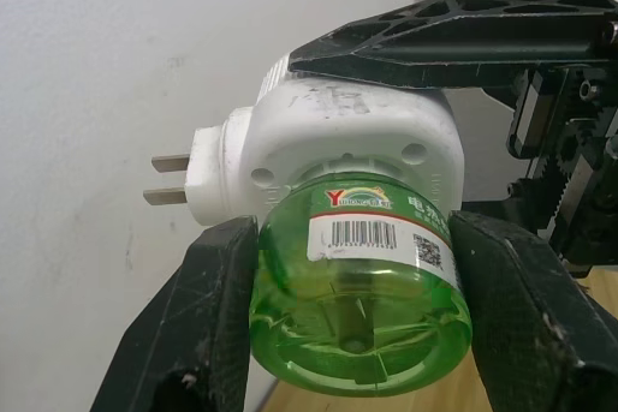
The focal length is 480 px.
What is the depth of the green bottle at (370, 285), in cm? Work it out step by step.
Real size ≈ 3.5 cm
Opposite edges: (254, 285), (458, 285)
Apparent size = 458 - 254 = 204 px
Depth = focal length × real size / apparent size = 480 × 3.5 / 204 = 8.2 cm
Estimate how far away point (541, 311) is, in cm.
6.4
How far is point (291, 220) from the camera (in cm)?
8.8
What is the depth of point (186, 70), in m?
0.368
